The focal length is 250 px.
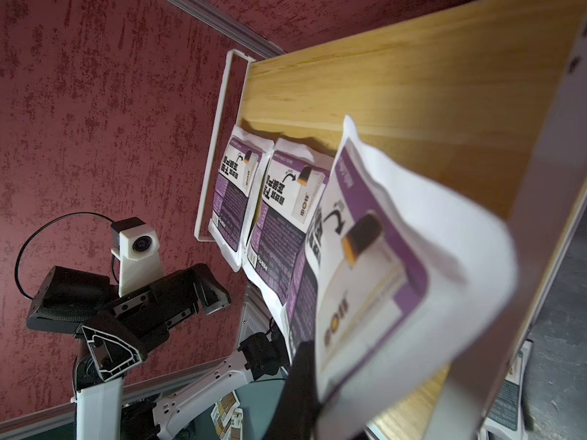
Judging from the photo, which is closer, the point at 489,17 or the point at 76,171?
the point at 489,17

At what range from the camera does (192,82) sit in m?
0.687

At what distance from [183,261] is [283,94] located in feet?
2.273

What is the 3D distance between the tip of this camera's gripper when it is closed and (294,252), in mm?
77

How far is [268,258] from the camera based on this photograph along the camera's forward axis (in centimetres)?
19.5

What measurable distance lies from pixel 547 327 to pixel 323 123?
388mm

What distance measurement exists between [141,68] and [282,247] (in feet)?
2.209

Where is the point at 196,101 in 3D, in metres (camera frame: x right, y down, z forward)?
(-0.267, -0.307, 0.703)

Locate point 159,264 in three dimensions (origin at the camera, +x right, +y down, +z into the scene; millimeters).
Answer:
(-174, 54, 341)

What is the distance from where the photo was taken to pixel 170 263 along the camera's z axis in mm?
768

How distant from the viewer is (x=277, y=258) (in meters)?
0.183

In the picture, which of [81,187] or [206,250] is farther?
[206,250]

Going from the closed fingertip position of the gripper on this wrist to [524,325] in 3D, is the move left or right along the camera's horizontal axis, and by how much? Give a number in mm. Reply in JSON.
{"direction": "right", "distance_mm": 59}

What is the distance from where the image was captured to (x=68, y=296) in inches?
12.91

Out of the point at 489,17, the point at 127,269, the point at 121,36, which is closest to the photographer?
the point at 489,17

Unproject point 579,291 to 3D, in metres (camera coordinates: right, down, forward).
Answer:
(0.353, 0.082, 0.278)

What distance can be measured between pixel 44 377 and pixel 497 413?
3.173 feet

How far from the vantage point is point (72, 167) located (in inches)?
23.48

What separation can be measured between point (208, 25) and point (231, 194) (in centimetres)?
64.3

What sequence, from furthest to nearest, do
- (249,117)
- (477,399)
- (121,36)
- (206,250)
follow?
(206,250)
(121,36)
(249,117)
(477,399)

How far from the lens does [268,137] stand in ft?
0.768

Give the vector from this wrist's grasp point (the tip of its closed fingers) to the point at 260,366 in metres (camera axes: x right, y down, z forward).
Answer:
(-0.084, 0.276, 0.507)

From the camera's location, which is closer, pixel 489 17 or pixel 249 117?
pixel 489 17

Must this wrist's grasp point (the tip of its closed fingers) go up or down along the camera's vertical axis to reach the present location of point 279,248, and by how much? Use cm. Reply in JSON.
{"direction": "up", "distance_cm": 3.0}

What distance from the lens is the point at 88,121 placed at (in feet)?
1.941

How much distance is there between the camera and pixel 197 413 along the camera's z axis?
551 mm
